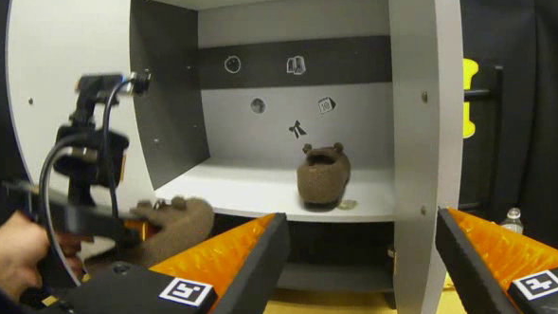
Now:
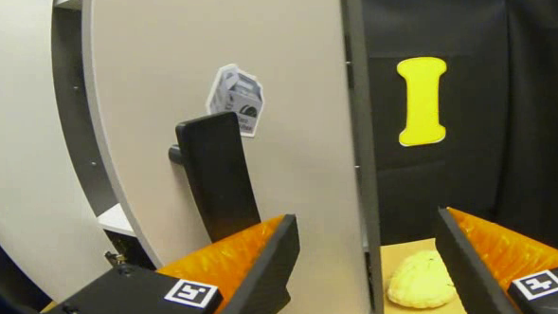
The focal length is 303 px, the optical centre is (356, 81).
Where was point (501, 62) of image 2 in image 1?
[529, 65]
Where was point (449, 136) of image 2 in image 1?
[478, 132]
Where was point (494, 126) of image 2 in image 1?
[520, 125]
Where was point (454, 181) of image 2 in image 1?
[481, 175]
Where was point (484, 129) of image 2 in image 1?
[511, 128]
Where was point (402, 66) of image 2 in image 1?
hidden
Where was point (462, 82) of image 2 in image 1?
[493, 82]
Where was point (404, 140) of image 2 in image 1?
hidden
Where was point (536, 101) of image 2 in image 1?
out of view
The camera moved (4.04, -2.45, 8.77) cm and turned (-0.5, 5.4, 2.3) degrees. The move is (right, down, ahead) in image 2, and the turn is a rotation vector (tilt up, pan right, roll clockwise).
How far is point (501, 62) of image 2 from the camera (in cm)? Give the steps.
Same point in image 1: (529, 65)
Lens distortion: too large to triangulate
Depth by eye ≈ 101.2 cm
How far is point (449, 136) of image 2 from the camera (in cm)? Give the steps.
Same point in image 1: (478, 132)
Lens distortion: too large to triangulate
Depth by eye ≈ 100.6 cm
